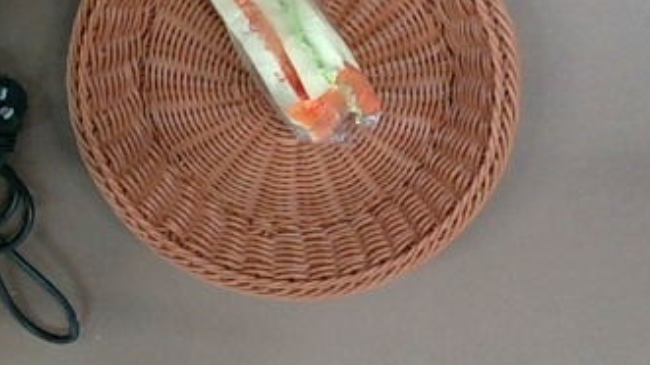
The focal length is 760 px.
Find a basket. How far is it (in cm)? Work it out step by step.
Pixel: (438, 183)
Endpoints: (67, 82), (519, 82)
Size in pixels = 519 - 67 = 452 px
Actual size ≈ 29.4 cm
Depth = focal length · actual size / size in pixels = 760 · 29.4 / 452 = 49.4 cm
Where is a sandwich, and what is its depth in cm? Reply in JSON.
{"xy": [285, 32], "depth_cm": 44.2}
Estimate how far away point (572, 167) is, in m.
0.55
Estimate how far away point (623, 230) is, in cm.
56.6
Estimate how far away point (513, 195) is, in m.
0.56
